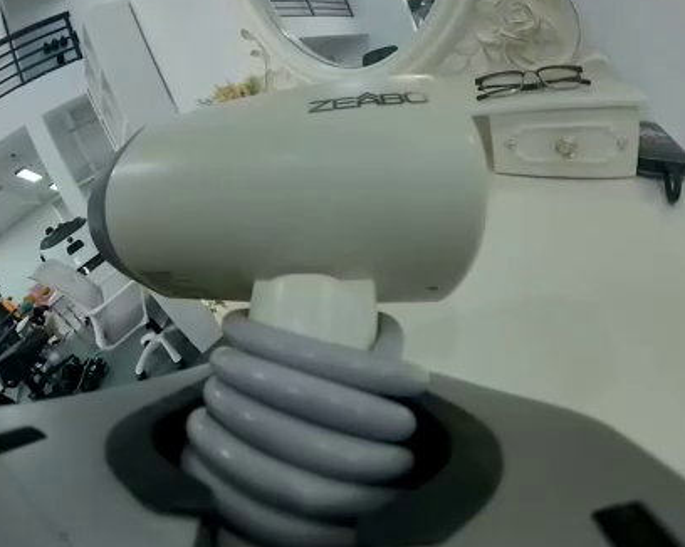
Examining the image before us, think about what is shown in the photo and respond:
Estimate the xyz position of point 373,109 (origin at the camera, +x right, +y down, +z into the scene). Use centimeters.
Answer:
(1.1, -5.2, 7.1)

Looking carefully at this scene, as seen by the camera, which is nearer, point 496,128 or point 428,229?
point 428,229

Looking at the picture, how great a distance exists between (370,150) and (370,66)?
0.462m

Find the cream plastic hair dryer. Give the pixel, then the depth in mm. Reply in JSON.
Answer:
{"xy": [287, 217], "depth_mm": 75}

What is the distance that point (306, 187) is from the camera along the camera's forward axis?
0.072 metres

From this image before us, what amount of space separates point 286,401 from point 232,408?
0.053 ft

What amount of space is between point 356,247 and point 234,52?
75.7 cm

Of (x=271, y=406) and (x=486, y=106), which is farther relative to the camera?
(x=486, y=106)

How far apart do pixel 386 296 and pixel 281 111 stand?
0.079m

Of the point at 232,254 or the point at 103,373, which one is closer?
the point at 232,254

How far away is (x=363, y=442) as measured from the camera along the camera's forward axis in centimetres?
6.5

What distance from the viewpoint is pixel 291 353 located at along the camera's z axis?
0.071m

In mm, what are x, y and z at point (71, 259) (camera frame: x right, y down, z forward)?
(-2299, -42, 1446)

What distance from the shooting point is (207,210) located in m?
0.075

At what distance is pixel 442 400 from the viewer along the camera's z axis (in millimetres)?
72

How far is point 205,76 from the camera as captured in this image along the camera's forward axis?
2.017 ft

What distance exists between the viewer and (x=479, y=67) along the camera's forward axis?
28.2 cm

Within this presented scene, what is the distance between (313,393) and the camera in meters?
0.066
